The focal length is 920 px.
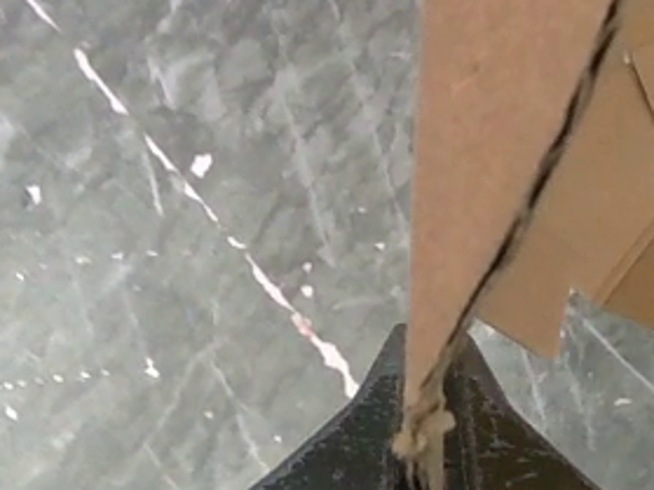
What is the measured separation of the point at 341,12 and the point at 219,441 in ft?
0.545

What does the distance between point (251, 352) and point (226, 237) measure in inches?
1.66

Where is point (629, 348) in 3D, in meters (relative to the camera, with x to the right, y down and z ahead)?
(0.112, 0.038, 0.329)

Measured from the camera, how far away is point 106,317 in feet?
1.078

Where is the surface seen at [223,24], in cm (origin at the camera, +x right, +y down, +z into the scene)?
(-3.8, -8.3, 35.4)

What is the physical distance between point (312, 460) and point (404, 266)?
9.61 inches

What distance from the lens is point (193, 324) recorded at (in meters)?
0.328

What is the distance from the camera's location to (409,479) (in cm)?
8.8

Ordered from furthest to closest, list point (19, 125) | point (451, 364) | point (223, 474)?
point (19, 125) → point (223, 474) → point (451, 364)

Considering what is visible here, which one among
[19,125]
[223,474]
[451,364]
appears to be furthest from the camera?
[19,125]

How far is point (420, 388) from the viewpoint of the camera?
11.2 cm

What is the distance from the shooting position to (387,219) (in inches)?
13.34

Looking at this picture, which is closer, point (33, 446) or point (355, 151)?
point (33, 446)

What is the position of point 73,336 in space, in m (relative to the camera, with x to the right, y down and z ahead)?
(-0.085, 0.031, 0.327)

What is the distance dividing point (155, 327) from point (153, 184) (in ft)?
0.169

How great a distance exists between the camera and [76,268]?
33.2 cm

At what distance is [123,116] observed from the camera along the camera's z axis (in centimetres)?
34.5

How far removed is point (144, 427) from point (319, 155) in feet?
0.373

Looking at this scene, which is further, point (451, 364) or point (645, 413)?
point (645, 413)

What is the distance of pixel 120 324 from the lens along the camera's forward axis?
0.328 m

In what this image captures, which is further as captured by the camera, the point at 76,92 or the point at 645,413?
the point at 76,92

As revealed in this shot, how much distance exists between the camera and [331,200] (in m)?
0.340
